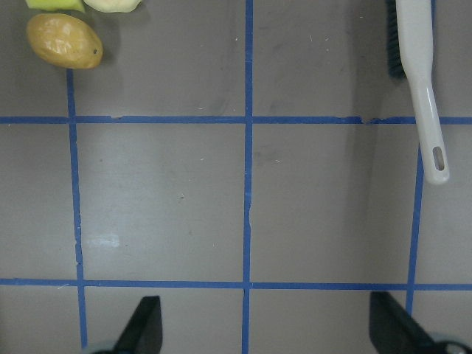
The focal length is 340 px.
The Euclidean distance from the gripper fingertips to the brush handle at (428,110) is 340 mm.
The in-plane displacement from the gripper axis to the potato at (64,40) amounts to 219 mm to the left and 194 mm up.
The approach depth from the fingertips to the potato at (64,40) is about 262 mm.
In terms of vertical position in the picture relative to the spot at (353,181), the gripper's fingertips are further down.
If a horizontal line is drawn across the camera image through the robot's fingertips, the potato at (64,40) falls above it.
